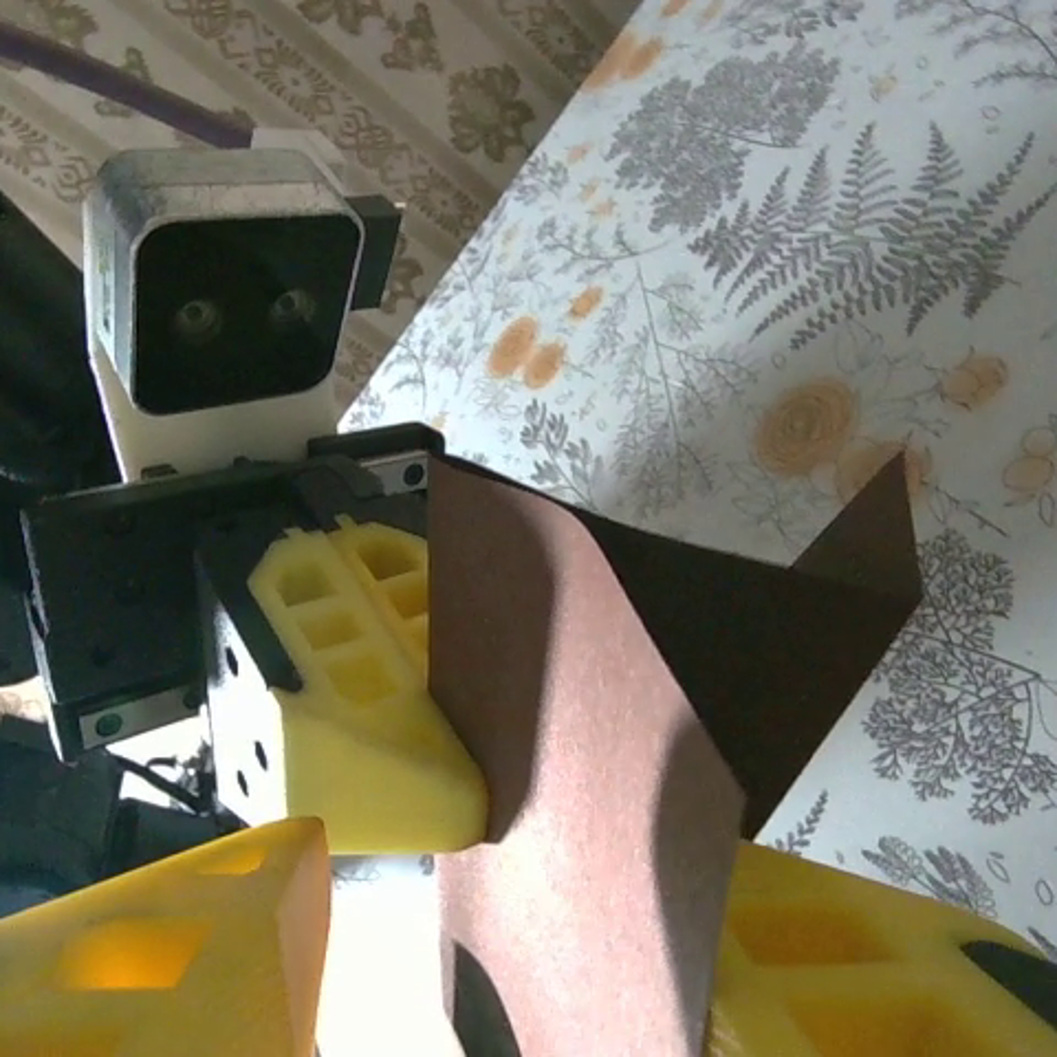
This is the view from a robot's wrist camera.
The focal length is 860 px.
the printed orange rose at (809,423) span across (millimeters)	39
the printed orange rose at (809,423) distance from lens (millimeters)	307
